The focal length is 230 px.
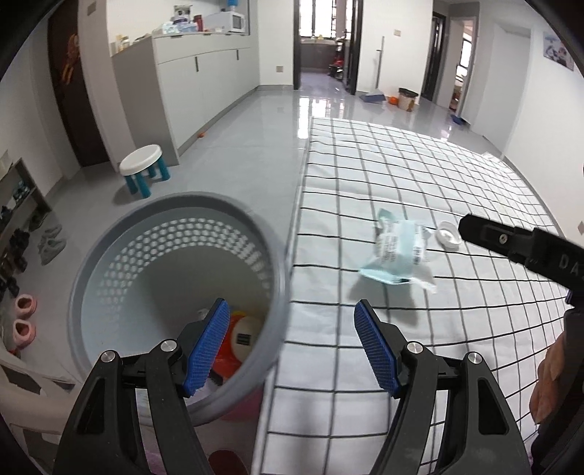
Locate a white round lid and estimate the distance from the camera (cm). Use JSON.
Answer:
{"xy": [246, 330], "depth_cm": 31.4}

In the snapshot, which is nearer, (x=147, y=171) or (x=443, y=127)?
(x=147, y=171)

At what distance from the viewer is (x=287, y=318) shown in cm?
17.2

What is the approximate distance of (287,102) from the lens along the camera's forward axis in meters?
2.043

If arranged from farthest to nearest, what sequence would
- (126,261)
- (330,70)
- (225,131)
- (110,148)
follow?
(330,70)
(225,131)
(110,148)
(126,261)

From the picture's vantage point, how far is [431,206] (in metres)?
0.287

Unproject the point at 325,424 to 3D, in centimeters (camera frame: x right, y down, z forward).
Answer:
(2.4, 13.5, 12.6)

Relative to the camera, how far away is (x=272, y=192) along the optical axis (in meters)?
1.028

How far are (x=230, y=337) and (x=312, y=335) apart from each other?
8.15 inches

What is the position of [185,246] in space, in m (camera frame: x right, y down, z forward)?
(-0.161, 0.003, 0.311)

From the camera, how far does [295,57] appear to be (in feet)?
6.987

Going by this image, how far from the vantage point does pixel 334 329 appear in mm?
179

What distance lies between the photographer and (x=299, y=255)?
22.6 cm

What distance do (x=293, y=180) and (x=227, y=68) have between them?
141.2 cm

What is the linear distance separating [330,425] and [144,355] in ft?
0.459

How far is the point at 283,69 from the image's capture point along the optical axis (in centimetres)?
227.8

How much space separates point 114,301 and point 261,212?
0.745 m

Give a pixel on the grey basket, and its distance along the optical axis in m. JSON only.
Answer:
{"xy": [175, 255], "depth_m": 0.313}

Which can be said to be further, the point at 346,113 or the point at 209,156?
the point at 346,113
